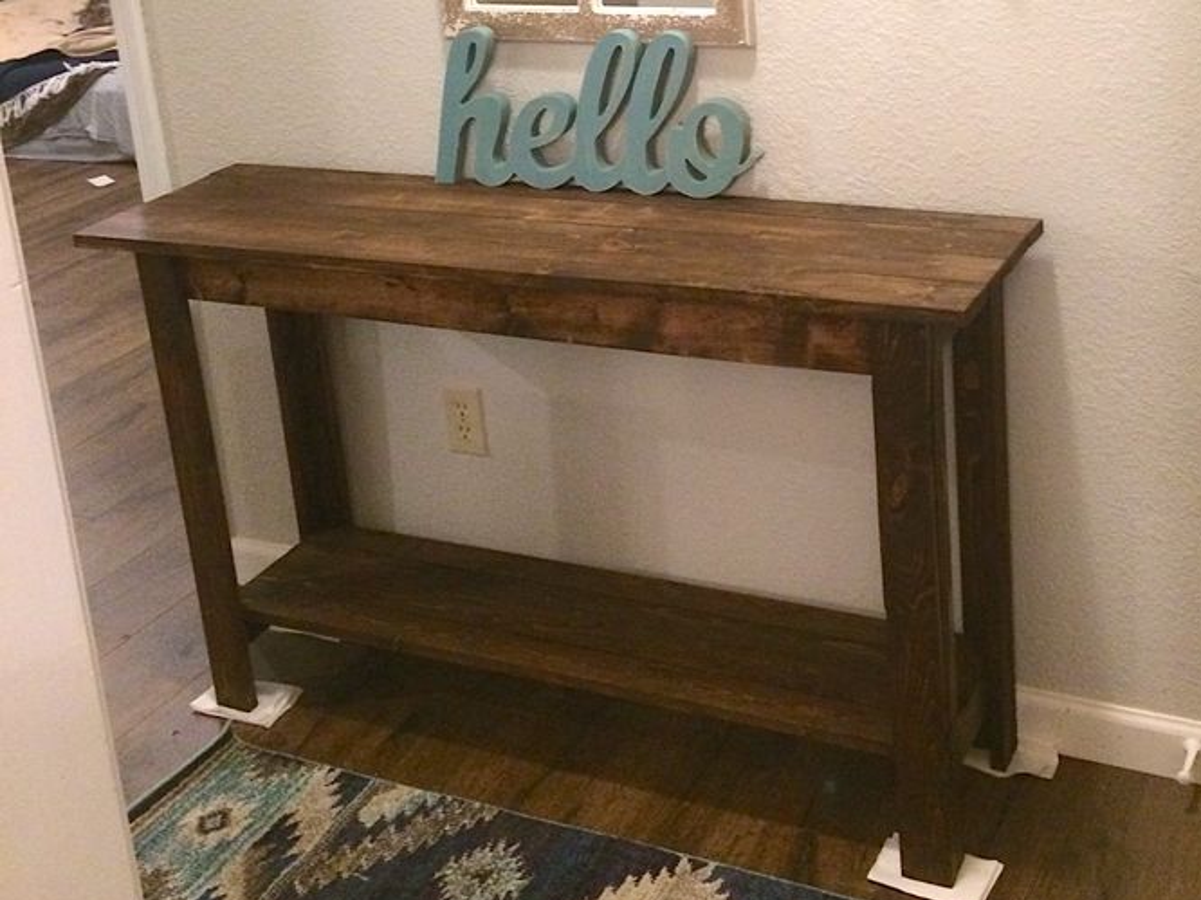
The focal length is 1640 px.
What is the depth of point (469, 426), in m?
2.479
